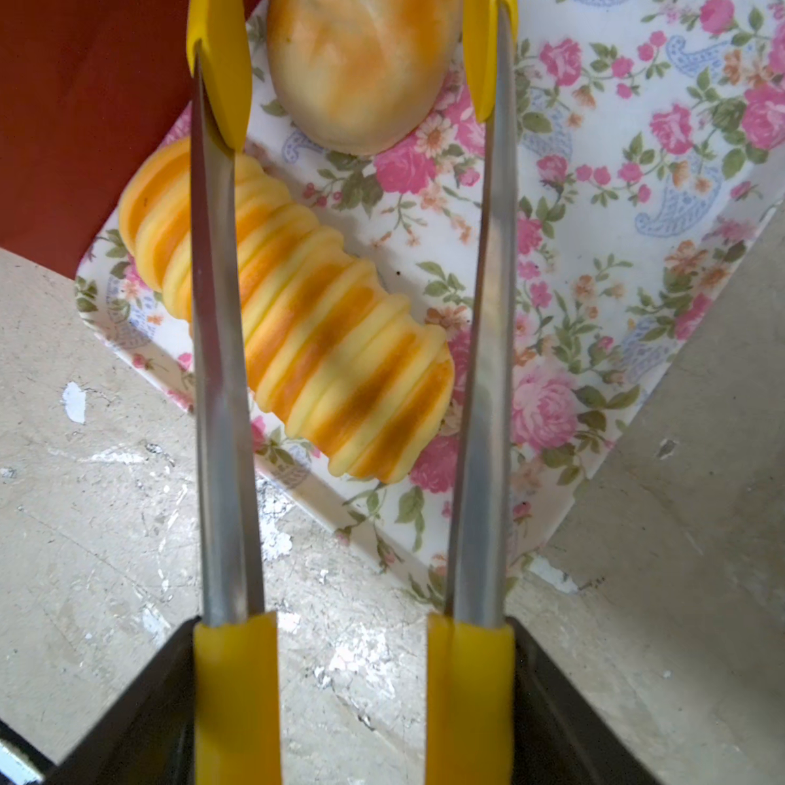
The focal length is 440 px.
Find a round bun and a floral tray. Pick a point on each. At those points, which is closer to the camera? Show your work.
Round bun: pixel (360, 67), depth ≈ 14.9 cm
Floral tray: pixel (639, 203), depth ≈ 18.3 cm
Depths: 14.9 < 18.3
Closer to the camera: round bun
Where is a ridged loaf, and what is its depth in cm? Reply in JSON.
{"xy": [318, 326], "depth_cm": 14.8}
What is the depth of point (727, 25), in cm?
18.5
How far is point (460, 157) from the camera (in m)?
0.188
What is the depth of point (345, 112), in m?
0.152
